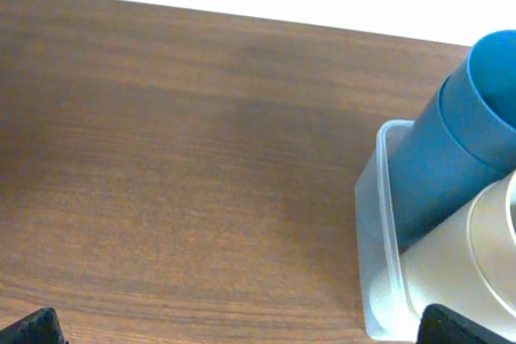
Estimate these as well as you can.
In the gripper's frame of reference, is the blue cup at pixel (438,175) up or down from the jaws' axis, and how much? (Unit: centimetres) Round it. Down: 3 cm
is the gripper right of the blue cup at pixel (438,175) No
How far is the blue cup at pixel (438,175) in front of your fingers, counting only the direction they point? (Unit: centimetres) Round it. Approximately 17 cm
